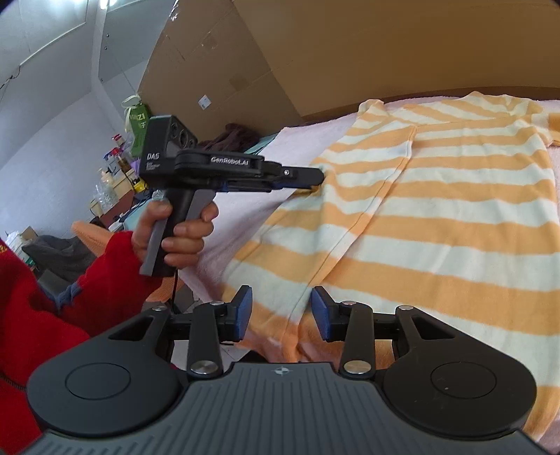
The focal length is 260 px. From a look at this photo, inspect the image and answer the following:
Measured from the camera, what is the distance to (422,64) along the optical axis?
332 millimetres

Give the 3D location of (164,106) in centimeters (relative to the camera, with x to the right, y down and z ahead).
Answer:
(-57.6, -59.5, 105.4)

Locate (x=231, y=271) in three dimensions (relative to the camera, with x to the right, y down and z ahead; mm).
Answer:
(-49, 37, 234)

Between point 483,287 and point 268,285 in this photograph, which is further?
point 268,285

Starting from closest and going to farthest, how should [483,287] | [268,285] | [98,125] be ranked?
[483,287] < [268,285] < [98,125]

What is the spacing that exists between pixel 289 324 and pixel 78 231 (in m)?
0.953

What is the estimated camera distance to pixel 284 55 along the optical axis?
488mm

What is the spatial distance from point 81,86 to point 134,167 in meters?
1.410

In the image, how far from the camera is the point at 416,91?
382 mm

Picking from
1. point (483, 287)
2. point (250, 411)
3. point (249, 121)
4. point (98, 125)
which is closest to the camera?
point (250, 411)

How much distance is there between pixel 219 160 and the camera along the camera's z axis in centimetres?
22.8

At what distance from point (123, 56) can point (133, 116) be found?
48.5 centimetres

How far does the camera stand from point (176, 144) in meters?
0.264

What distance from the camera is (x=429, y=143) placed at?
247 mm

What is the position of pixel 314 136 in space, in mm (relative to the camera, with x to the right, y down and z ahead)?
(59, -188, 493)

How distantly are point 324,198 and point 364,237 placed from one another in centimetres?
7.7

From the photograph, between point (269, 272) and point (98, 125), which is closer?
point (269, 272)

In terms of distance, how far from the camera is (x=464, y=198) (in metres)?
0.158

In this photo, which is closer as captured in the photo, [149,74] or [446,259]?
[446,259]

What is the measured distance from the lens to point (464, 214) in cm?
14.8

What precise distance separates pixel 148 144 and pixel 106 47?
5.728 feet

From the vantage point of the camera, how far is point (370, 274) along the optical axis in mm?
154

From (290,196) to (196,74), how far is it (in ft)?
2.424
